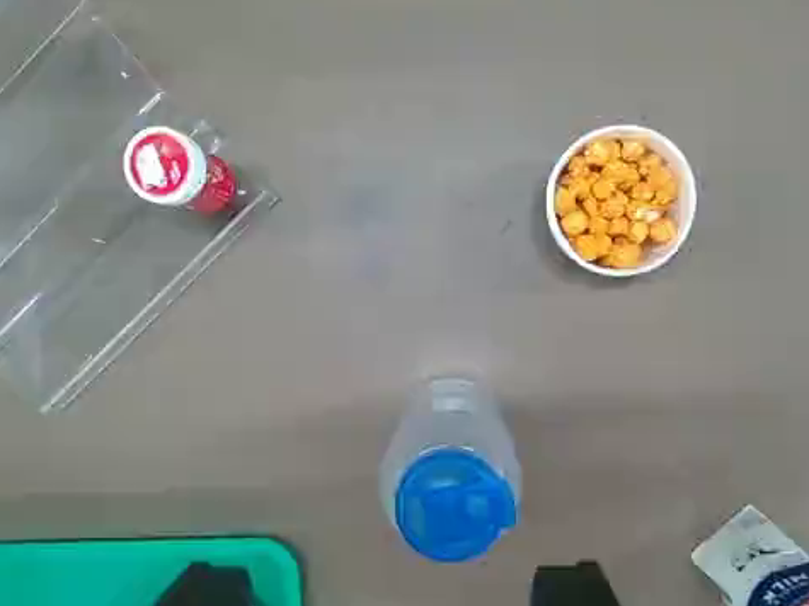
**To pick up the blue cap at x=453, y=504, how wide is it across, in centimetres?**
~6.2 cm

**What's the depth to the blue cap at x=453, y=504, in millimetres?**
~361 mm

